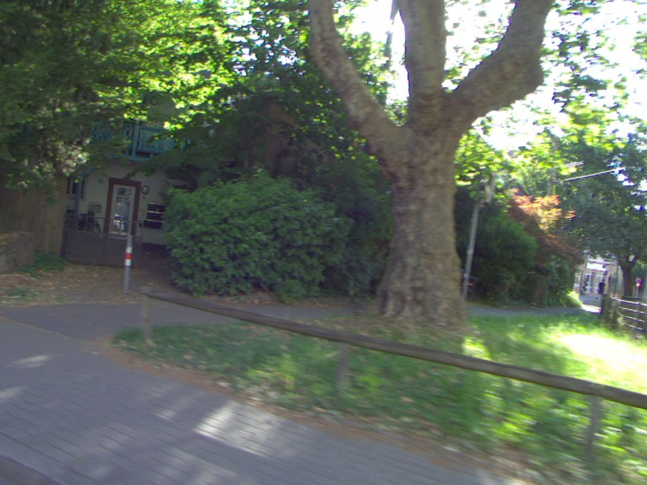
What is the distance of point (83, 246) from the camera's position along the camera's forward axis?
12.1m

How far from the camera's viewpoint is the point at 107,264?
1241 cm

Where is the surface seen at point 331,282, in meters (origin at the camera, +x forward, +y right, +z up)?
(13.34, 0.17, -0.92)

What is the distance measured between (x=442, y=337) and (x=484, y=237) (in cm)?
1424

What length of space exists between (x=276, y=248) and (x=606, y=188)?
1192 inches

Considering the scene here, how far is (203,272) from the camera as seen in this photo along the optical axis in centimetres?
998

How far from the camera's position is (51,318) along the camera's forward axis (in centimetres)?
653

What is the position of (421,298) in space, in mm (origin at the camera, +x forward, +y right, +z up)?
(9735, 1668, -924)

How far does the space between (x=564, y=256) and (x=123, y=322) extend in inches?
910

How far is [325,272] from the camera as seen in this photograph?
1317 cm

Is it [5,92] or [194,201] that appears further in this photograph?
[194,201]

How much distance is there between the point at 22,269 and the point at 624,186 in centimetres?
3456

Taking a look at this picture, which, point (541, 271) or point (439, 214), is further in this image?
point (541, 271)

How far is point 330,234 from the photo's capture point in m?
12.1

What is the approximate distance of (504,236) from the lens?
2208 centimetres

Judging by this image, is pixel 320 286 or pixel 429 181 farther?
pixel 320 286

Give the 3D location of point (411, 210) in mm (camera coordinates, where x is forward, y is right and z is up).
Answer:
(9883, 1504, 524)

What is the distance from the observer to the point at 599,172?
35.5m

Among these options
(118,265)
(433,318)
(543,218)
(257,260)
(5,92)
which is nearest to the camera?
(5,92)

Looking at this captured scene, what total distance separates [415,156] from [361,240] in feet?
17.0

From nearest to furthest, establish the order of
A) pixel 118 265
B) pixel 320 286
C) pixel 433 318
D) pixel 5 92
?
pixel 5 92
pixel 433 318
pixel 118 265
pixel 320 286

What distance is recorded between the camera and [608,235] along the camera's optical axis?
3139 cm

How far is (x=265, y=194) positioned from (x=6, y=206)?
5800 millimetres
